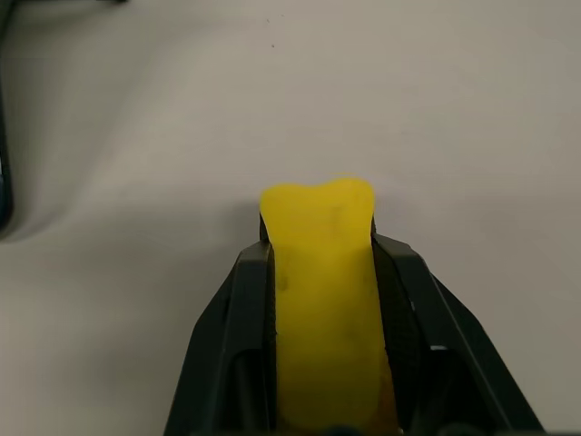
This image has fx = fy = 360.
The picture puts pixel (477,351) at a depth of 61 millimeters.
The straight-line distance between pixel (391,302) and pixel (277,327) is 26 millimeters.
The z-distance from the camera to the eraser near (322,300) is 84 millimeters.
